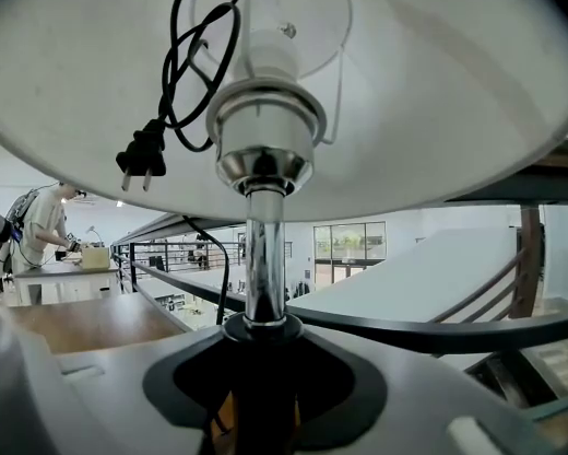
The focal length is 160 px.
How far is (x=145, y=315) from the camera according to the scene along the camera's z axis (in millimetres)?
320

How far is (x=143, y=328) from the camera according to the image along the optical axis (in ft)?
0.84

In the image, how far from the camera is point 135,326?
0.26 metres

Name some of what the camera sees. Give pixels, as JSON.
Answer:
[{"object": "chrome stem", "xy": [264, 246]}, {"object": "person", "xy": [45, 224]}]

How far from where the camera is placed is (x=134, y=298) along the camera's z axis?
1.366ft
